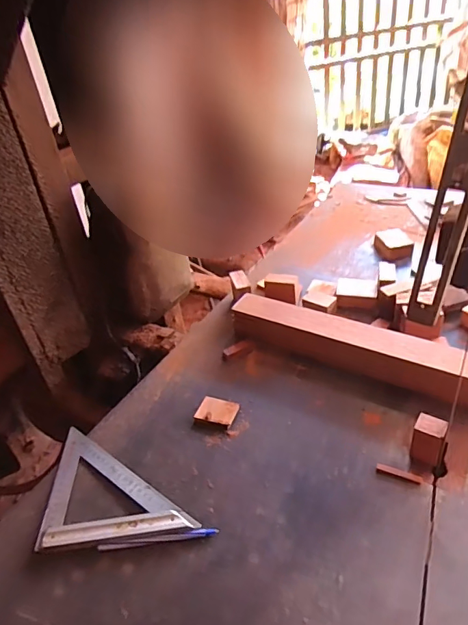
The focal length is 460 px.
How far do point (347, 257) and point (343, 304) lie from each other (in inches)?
7.20

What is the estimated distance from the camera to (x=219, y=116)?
6.361 feet

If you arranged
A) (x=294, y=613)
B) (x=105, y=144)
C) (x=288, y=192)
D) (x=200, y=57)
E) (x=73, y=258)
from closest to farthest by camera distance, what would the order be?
(x=294, y=613) < (x=73, y=258) < (x=105, y=144) < (x=200, y=57) < (x=288, y=192)

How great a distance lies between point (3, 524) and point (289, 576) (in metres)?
0.35

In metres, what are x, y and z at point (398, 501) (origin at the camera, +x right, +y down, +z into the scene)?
(0.192, 0.221, 0.534)

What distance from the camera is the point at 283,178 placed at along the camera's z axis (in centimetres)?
225.1

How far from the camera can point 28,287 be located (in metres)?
0.81

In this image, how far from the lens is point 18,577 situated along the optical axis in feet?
1.66

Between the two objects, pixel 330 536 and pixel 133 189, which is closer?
pixel 330 536

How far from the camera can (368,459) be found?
584 millimetres

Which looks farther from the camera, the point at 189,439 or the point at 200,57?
the point at 200,57

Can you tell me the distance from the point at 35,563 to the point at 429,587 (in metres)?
0.42

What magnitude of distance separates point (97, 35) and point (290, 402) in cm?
96.5

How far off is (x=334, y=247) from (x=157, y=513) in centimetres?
70.4

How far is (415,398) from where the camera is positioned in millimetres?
673

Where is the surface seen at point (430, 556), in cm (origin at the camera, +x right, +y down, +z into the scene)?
(20.5, 25.6, 47.8)

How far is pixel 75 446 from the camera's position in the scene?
65.1 centimetres

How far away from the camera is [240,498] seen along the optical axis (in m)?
0.56

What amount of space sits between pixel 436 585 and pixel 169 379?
45.3cm

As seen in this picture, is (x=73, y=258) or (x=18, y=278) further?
(x=73, y=258)

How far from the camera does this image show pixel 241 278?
2.859 feet

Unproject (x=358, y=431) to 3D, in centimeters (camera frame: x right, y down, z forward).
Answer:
(16.9, 16.1, 62.0)

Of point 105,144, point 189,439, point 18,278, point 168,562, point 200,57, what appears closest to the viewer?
point 168,562
